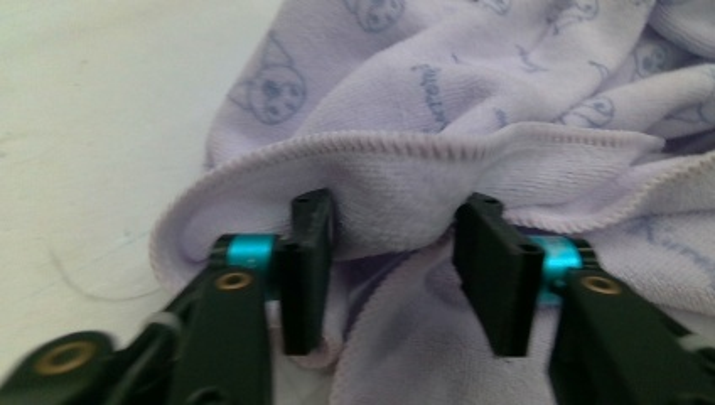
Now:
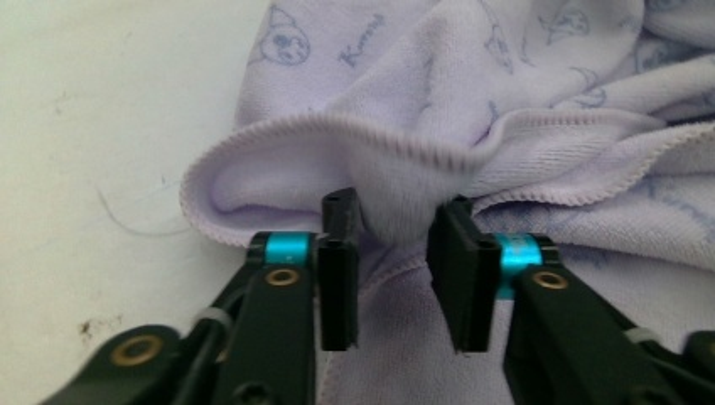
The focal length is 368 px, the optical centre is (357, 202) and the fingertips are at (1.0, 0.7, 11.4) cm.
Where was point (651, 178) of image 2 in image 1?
[647, 218]
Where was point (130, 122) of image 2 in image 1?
[87, 165]
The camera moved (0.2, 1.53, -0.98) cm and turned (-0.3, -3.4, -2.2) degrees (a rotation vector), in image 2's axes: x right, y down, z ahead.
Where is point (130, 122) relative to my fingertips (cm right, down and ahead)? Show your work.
Match in image 1: (87, 165)
Lens distortion: small
Without the rotation = (87, 165) rotated by (0.3, 3.4, 2.2) degrees = (121, 155)
Parallax in y = 155 − 122 = 33 px
Pixels from centre = 155 − 202 = -47 px
Depth = (focal length × move down − pixels from centre × move ahead) ÷ parallax = (368 × 1.53 − (-47) × (-0.98)) ÷ 33 = (563.04 − 46.06) ÷ 33 = 516.98 ÷ 33 = 15.7 cm
Right of the camera = (x − centre x) × depth ÷ focal length = (130 − 357) × 15.7 ÷ 368 = -9.7 cm
Down from the camera = (y − centre y) × depth ÷ focal length = (122 − 202) × 15.7 ÷ 368 = -3.4 cm
From the fingertips = (right, down, depth) − fingertips = (-9.7, -3.4, 15.7) − (1.0, 0.7, 11.4) = (-10.7, -4.1, 4.3) cm
Between the fingers? no
